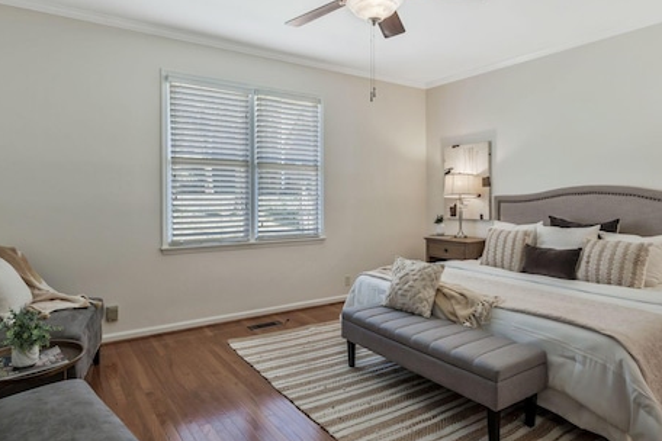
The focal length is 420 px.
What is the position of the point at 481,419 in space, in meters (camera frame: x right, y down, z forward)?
(0.83, 1.10, 2.44)

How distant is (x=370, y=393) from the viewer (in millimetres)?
2718

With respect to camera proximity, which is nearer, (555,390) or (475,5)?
(555,390)

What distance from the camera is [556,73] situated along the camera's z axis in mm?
4216

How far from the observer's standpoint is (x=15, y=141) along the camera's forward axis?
2.97 m

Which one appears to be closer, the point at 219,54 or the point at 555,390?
the point at 555,390

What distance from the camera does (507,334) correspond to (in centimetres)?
253

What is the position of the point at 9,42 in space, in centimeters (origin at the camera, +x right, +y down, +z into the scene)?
(-242, -134, 292)

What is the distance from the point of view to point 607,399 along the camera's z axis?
2095 millimetres

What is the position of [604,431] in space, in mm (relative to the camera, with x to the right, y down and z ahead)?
(1323, 1022, 2180)

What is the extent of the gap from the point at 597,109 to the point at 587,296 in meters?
2.04

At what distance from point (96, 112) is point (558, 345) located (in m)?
3.64

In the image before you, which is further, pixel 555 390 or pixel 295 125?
pixel 295 125

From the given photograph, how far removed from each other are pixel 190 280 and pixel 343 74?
2841 mm

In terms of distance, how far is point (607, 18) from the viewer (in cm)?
355

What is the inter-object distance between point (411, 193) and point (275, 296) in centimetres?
228

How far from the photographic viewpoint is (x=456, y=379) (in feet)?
7.39

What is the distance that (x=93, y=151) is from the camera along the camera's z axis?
3303 millimetres

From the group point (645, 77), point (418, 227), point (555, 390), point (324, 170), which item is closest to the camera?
point (555, 390)

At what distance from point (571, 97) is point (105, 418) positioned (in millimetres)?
4510

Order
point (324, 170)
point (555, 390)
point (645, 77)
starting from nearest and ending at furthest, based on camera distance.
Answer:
1. point (555, 390)
2. point (645, 77)
3. point (324, 170)

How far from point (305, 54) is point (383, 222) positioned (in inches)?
86.9

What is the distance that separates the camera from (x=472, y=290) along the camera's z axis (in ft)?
9.54
